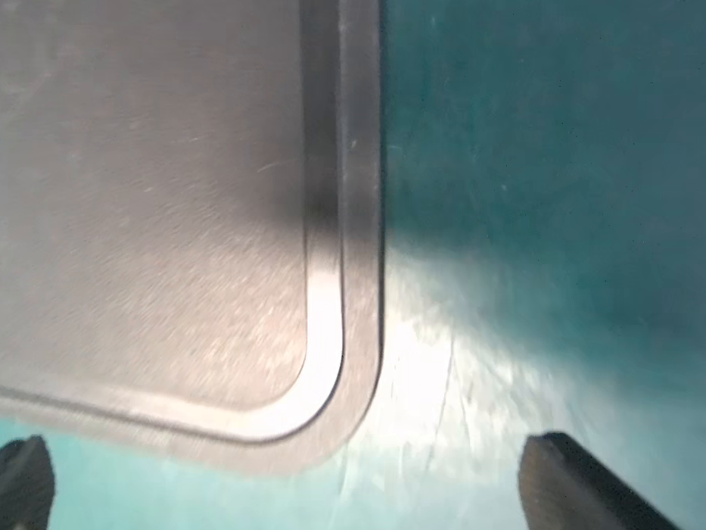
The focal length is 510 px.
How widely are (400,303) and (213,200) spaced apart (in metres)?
0.059

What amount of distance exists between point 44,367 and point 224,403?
0.227ft

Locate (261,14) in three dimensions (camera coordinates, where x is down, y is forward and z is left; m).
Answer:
(-0.062, 0.127, 0.024)

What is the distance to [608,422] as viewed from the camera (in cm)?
14.3

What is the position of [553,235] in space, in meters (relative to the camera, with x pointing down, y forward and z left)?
(-0.008, 0.133, -0.047)

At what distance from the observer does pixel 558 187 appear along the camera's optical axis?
0.129 meters

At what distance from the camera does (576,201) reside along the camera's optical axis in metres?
0.130

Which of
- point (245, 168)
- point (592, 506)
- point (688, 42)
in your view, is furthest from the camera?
point (245, 168)

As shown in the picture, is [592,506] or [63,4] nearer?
[592,506]

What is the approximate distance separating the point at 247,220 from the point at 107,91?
57mm

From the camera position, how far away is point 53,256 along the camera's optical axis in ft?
0.519

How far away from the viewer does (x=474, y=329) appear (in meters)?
0.142

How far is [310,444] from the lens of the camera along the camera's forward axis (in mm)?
159

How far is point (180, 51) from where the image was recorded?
13.3cm

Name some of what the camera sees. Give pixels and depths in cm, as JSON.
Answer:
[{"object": "board", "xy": [19, 71], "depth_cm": 14.3}]

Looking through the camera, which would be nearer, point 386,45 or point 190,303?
point 386,45

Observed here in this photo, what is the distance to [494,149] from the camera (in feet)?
0.424
